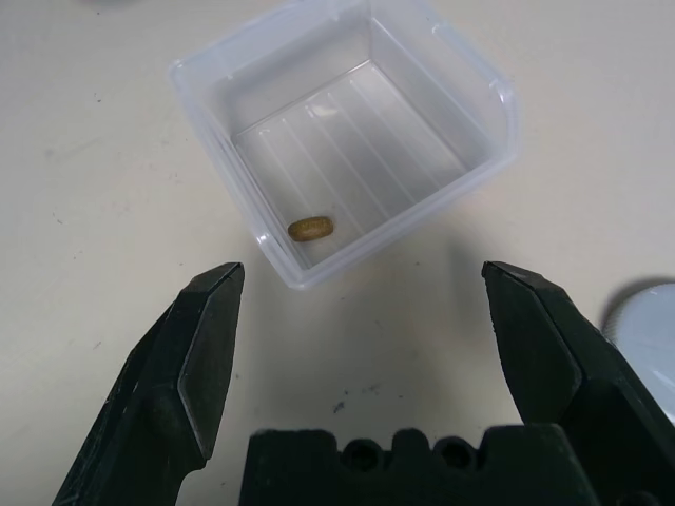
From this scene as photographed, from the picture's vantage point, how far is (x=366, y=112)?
0.176m

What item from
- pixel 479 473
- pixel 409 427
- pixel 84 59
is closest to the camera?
pixel 479 473

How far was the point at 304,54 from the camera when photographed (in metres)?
0.176

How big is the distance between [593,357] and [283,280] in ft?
0.340

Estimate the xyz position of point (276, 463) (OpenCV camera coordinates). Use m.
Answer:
(-0.008, 0.031, 0.060)

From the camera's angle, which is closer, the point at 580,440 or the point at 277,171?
the point at 580,440

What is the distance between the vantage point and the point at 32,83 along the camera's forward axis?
20.7 cm

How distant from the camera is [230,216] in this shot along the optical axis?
6.43 inches

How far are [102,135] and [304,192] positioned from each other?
0.099m

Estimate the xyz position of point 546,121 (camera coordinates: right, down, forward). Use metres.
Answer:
(0.085, -0.052, 0.163)

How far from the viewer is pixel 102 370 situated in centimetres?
14.8

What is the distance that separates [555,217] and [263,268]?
10.8 cm

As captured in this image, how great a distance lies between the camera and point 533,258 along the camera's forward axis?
5.68 inches

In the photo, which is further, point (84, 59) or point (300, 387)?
point (84, 59)

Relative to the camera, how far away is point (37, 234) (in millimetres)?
172

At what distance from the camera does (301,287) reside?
0.463 feet

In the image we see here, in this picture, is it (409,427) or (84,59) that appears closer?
(409,427)

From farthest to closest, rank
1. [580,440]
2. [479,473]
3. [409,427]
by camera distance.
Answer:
[409,427] > [580,440] > [479,473]

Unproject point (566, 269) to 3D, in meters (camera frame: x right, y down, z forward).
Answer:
(0.081, 0.006, 0.141)

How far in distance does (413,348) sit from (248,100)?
0.119 meters

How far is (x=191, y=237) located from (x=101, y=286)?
39mm

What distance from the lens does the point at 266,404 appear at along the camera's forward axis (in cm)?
14.1

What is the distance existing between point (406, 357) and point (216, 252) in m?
0.080
